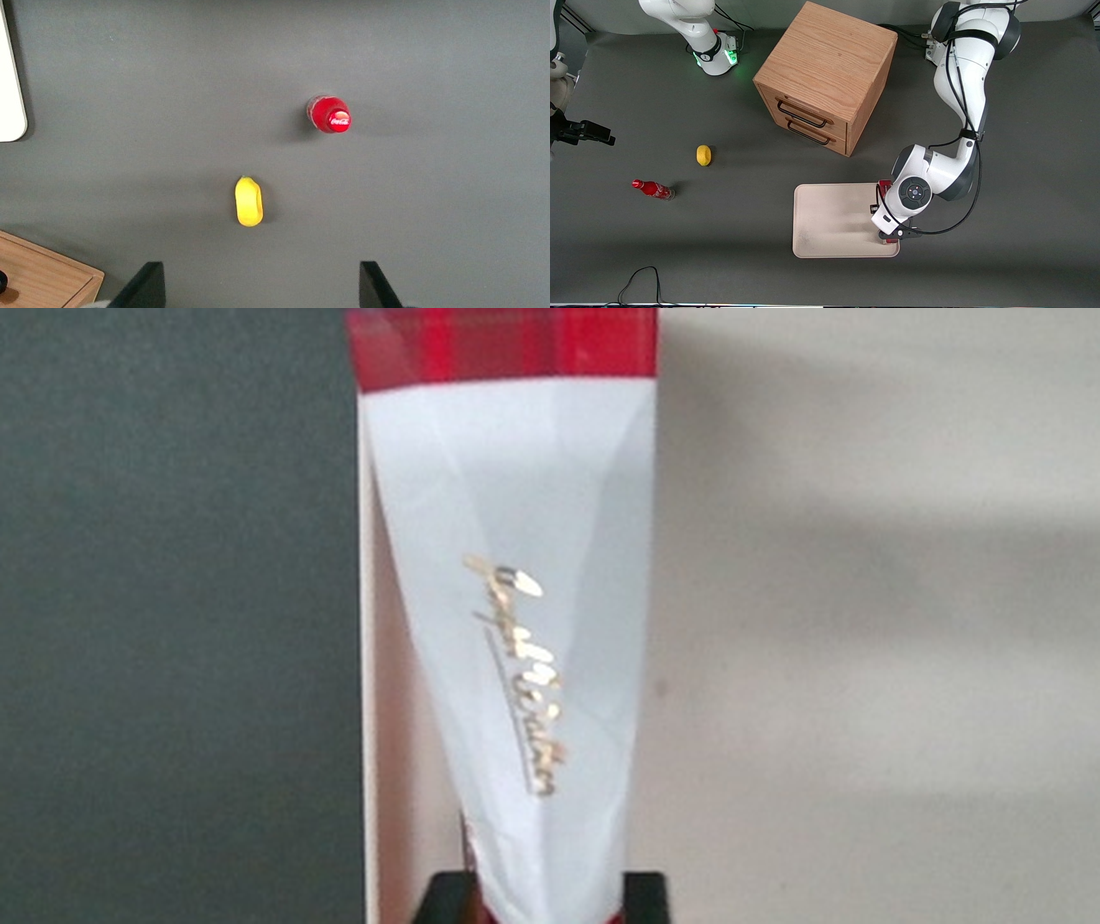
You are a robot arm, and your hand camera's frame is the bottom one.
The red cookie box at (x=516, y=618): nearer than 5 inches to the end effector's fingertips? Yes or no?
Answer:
yes
